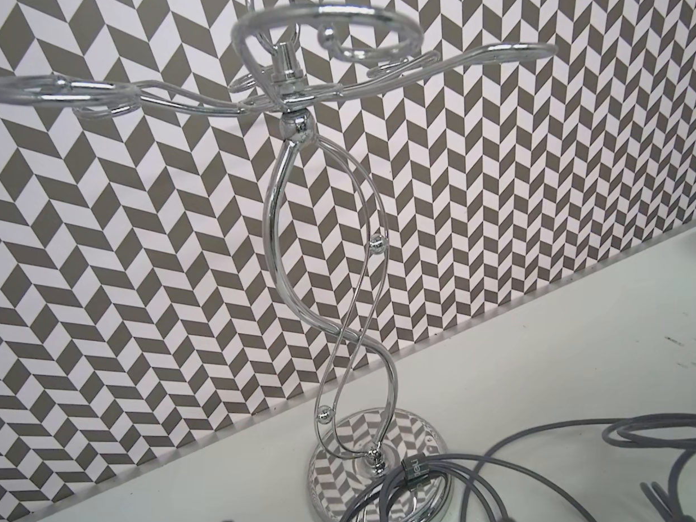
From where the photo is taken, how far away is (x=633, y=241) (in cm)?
63.4

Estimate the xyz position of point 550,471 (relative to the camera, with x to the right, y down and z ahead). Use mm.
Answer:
(191, 186, 335)

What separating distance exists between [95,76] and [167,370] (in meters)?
0.27

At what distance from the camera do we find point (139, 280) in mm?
378

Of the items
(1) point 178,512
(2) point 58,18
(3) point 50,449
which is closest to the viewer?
(2) point 58,18

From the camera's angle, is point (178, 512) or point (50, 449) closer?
point (178, 512)

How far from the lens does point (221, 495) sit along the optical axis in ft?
1.21

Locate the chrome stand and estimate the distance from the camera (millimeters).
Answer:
(299, 245), 426 millimeters

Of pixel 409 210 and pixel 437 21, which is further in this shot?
pixel 409 210

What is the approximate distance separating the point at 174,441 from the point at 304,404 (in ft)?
0.55

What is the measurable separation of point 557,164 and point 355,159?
284 mm

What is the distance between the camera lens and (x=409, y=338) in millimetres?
529

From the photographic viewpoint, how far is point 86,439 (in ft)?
1.33

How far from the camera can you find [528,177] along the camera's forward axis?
51.0cm

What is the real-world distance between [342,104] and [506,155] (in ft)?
0.72

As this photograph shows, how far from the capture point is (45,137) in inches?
12.68

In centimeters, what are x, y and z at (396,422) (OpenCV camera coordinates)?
(5.3, 16.2, 38.5)

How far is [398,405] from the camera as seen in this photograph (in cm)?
43.6
